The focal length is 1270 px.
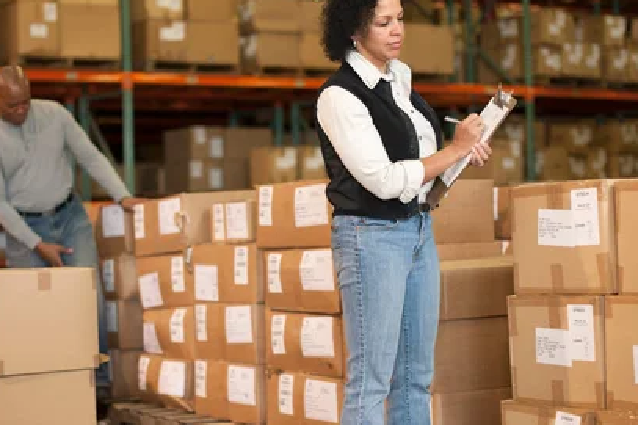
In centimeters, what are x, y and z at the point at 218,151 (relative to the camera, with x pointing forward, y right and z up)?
(1023, -81, 49)

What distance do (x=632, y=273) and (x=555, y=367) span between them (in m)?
0.42

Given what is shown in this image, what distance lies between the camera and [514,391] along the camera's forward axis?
4286 millimetres

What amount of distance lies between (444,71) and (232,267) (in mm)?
4962

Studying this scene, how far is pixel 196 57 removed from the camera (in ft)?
31.8

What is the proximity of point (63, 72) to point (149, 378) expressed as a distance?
3.09m

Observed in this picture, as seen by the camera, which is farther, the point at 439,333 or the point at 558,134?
the point at 558,134

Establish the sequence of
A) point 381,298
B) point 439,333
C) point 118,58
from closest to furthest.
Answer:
point 381,298, point 439,333, point 118,58

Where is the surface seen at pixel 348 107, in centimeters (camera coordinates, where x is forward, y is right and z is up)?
(400, 9, 33)

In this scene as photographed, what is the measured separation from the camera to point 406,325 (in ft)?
14.0

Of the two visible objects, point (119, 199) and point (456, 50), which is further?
point (456, 50)

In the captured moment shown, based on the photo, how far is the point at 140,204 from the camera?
7121mm

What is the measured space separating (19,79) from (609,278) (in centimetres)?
383

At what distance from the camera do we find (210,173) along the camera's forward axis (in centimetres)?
1015

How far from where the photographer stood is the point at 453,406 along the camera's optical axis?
4.85 metres

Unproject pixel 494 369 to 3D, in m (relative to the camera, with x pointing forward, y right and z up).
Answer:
(4.94, 0.68, -0.61)

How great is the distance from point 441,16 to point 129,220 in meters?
6.02

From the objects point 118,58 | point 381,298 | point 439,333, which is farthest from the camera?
point 118,58

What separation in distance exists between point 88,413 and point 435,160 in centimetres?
200

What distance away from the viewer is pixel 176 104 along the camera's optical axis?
1162 centimetres

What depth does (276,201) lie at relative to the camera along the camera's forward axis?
5.86 meters

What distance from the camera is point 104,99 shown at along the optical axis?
1094cm
